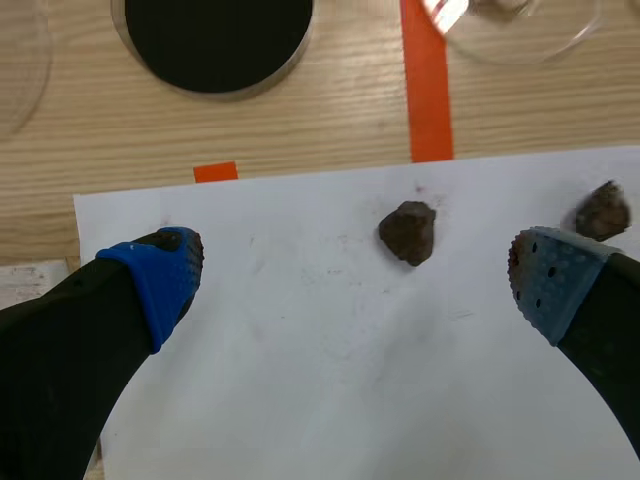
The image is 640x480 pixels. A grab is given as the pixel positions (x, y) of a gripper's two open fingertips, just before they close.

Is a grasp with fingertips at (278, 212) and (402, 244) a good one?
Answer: No

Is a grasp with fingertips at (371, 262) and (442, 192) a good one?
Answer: Yes

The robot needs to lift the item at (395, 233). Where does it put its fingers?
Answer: [[342, 228], [466, 234]]

